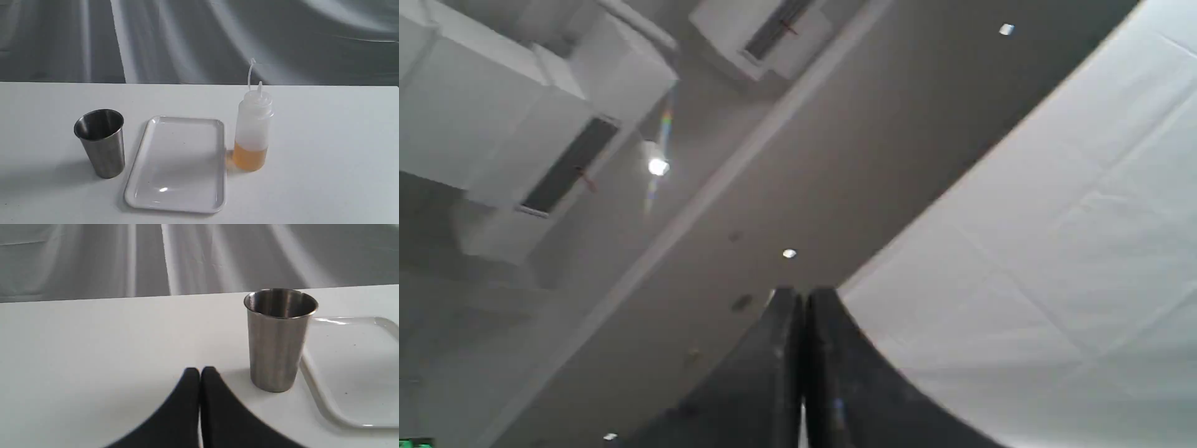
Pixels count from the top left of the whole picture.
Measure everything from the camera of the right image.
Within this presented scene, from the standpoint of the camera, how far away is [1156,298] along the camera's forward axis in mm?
1180

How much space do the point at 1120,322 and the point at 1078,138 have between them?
43.5cm

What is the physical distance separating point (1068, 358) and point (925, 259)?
17.44 inches

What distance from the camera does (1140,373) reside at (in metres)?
1.17

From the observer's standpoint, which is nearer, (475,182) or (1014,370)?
(1014,370)

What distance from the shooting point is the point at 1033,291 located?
4.475ft

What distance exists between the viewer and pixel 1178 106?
119.4 centimetres

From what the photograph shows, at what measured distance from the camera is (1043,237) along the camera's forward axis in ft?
4.48

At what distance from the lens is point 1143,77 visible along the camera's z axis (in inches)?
49.27

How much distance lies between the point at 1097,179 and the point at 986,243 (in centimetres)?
30.3

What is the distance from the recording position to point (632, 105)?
3.07 meters

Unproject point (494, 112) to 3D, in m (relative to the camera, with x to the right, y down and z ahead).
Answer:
(-1.449, -0.467, 2.665)

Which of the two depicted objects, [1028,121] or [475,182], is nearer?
[1028,121]

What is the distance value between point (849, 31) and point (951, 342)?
245.0 cm

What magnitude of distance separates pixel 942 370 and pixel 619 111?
229.8cm

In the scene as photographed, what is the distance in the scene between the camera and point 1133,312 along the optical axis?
47.46 inches

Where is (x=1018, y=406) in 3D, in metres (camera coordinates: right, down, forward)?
(0.514, 0.463, 1.317)

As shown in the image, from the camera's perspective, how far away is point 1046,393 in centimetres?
128.7

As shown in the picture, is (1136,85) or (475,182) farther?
(475,182)

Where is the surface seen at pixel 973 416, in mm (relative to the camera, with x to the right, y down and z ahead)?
(430, 511, 1387)

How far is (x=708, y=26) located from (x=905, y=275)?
2.12 meters
